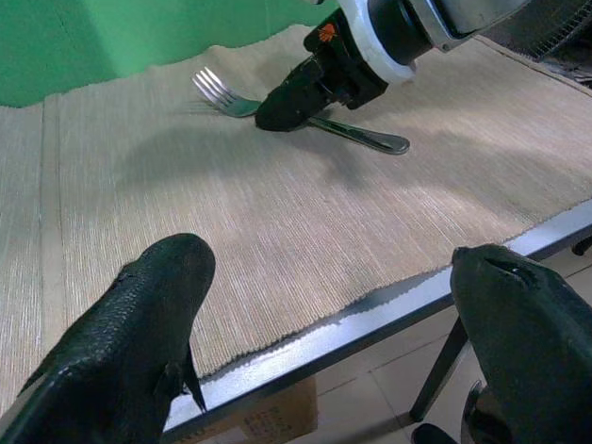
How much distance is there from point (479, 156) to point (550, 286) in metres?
0.221

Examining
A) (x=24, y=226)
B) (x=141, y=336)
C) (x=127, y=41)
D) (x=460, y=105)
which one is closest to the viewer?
(x=141, y=336)

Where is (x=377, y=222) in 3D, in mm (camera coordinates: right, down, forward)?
(50, 1, 238)

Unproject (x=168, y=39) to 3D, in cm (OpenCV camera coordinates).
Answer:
(-12.4, -17.8, 37.3)

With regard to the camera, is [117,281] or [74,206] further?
[74,206]

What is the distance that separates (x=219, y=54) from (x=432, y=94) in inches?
8.35

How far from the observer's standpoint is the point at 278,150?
0.947ft

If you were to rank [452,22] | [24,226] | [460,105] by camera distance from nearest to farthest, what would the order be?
[452,22] < [24,226] < [460,105]

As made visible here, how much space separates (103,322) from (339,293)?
0.525 ft

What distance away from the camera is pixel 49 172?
0.293 meters

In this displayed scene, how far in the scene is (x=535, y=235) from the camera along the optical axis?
225 mm

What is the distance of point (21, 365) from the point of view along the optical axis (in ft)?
0.647

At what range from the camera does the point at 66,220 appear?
0.853 feet

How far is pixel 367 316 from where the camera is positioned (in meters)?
0.203

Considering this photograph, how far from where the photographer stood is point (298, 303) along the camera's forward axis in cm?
20.8

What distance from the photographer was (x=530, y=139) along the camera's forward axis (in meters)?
0.277

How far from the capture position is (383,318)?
0.665 feet

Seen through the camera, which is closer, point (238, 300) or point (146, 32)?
point (238, 300)

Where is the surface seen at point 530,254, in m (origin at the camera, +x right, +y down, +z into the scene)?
(0.132, 0.018, 0.215)

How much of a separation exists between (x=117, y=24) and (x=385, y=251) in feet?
1.037

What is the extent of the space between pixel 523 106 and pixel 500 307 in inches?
11.24

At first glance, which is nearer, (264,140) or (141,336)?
(141,336)

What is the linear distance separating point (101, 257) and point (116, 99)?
0.184 m
